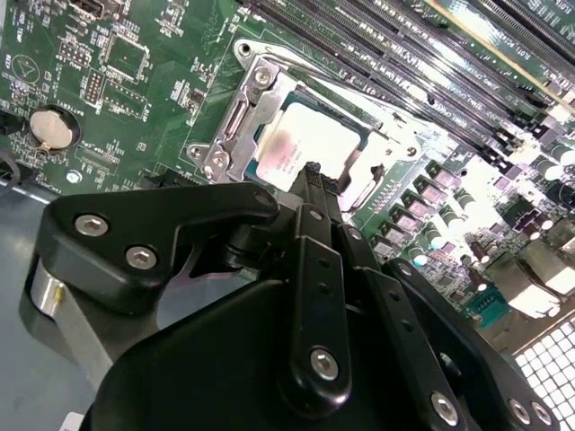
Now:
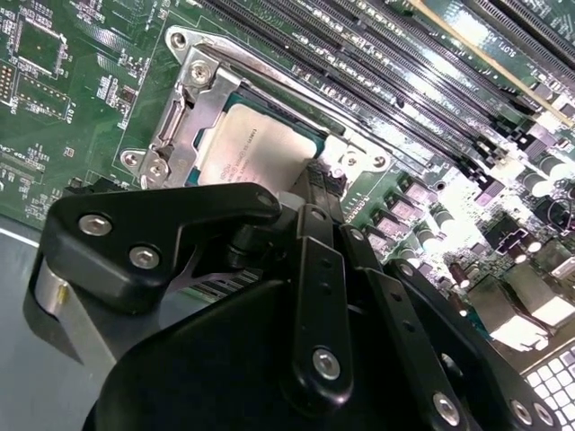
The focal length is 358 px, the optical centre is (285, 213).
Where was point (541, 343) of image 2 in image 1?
[553, 310]
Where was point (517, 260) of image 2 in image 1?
[531, 237]
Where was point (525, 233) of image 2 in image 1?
[538, 213]
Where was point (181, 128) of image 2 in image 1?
[244, 124]
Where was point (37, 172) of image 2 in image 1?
[112, 165]
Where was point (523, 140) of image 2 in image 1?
[537, 130]
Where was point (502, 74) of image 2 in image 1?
[521, 74]
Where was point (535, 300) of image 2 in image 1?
[548, 271]
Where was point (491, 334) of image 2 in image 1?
[510, 302]
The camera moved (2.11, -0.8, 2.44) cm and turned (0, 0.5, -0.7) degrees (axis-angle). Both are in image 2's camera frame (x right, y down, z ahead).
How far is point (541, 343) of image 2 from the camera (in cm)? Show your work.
Same point in image 1: (553, 310)
Lens distortion: small
Without the rotation = (553, 310) rotated by (0, -0.5, 0.7) degrees = (547, 313)
Shift in y = 313 − 343 = -30 px
Pixels from centre = 313 − 213 = 100 px
Depth = (focal length × move down − pixels from centre × move ahead) / shift = (358 × (-0.8) − 100 × 2.44) / (-30) = (-286.4 − 244) / (-30) = -530.4 / (-30) = 17.7 cm
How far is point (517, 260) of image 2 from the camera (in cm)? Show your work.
Same point in image 1: (531, 237)
Lens distortion: small
Without the rotation = (531, 237) rotated by (0, -0.5, 0.7) degrees = (526, 240)
Shift in y = 240 − 260 = -20 px
Pixels from centre = 240 − 213 = 27 px
Depth = (focal length × move down − pixels from centre × move ahead) / shift = (358 × (-0.8) − 27 × 2.44) / (-20) = (-286.4 − 65.88) / (-20) = -352.28 / (-20) = 17.6 cm
